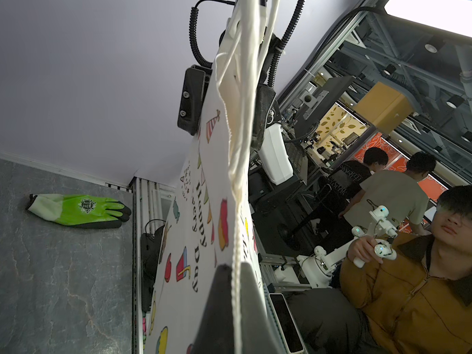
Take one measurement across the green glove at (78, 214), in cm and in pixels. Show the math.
Physical size ≈ 8.0 cm
Edges: (78, 227), (80, 195)
Size in pixels = sqrt((80 - 78)^2 + (227 - 195)^2) = 32 px
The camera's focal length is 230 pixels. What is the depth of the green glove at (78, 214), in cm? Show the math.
Depth = focal length * physical size / size in pixels = 230 * 8.0 / 32 = 57.5 cm
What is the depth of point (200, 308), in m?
0.100
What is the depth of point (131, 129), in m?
0.686
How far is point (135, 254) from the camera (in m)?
0.621
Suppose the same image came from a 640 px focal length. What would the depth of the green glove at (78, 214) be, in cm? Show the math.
Depth = focal length * physical size / size in pixels = 640 * 8.0 / 32 = 160.0 cm
